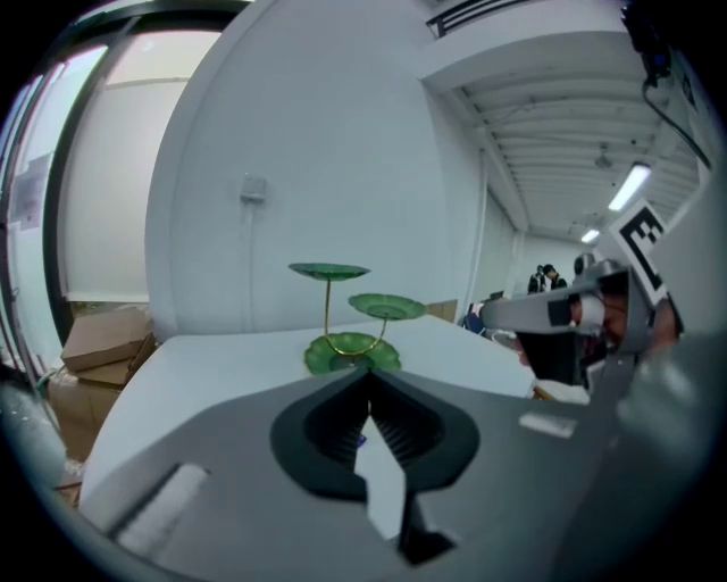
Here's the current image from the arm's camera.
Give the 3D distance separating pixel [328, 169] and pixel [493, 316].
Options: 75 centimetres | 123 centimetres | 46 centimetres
75 centimetres
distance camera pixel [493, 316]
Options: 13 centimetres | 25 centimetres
13 centimetres
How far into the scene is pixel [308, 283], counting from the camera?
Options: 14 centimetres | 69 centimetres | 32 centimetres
69 centimetres
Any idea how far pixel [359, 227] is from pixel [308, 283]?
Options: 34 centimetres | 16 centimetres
34 centimetres
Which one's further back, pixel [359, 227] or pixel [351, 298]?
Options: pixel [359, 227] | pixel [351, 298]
pixel [359, 227]
